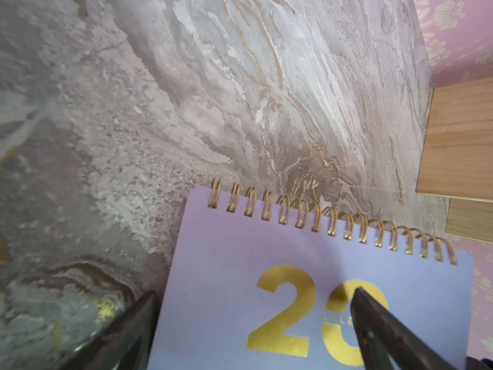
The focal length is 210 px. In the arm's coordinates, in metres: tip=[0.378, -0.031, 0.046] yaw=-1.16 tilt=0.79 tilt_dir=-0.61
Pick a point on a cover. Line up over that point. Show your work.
Cover: pixel (283, 256)
Where the gripper would land: (256, 299)
Gap right in the picture ≈ 0.013 m
Gap up in the picture ≈ 0.016 m
Picture right, in the arm's axes = (cos(yaw), sin(yaw)) = (cos(-1.16), sin(-1.16)) = (0.399, -0.917)
Picture up, in the arm's axes = (-sin(yaw), cos(yaw)) = (0.917, 0.399)
Move = gap right * picture right + gap up * picture up = 0.013 * (0.399, -0.917) + 0.016 * (0.917, 0.399) = (0.020, -0.006) m
New position = tip + move = (0.378, -0.031) + (0.020, -0.006) = (0.398, -0.037) m
Distance to move = sqrt(0.020^2 + (-0.006)^2) = 0.021 m
Already lined up (within 0.02 m)? 0.021 >= 0.02, so no
